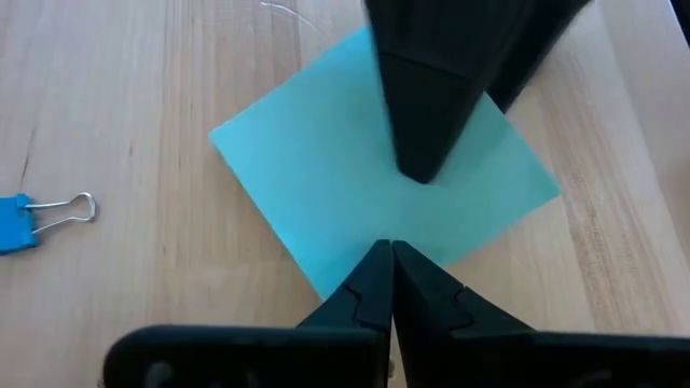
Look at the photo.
**Question:** What's the camera's distance to pixel (363, 83) (cm)?
**Answer:** 10.7cm

**Question:** Estimate depth: the blue binder clip seen at (15, 224). [cm]
**Answer:** 8.5cm

**Question:** How far into the scene is pixel (70, 241), counting from the camera (cm)?
**Answer:** 8.6cm

**Question:** Depth estimate for pixel (653, 290), please. [cm]
**Answer:** 11.1cm

**Question:** i need the depth for pixel (396, 124)
[cm]
**Answer:** 10.0cm

**Question:** I'd like the distance from the camera to pixel (84, 138). [cm]
**Answer:** 9.2cm

**Question:** For this image, is the camera closer to pixel (516, 106) or not, when compared with pixel (49, 251)? (Y/N)
**Answer:** N

**Question:** How far from pixel (49, 251) is the blue binder clip seen at (15, 224) (cm)?
**Answer:** 1.0cm

